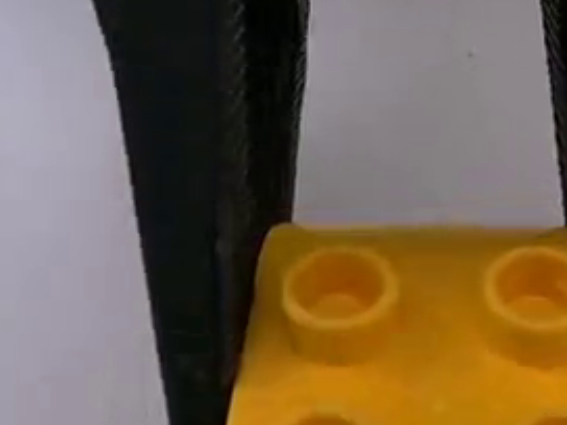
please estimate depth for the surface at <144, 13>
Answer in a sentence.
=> It's 6.6 cm away.
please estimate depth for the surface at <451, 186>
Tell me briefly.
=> Somewhere near 17.1 cm.
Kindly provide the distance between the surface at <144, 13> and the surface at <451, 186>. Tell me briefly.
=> Straight line: 11.5 cm.
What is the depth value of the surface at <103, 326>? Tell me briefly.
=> 14.8 cm or so.
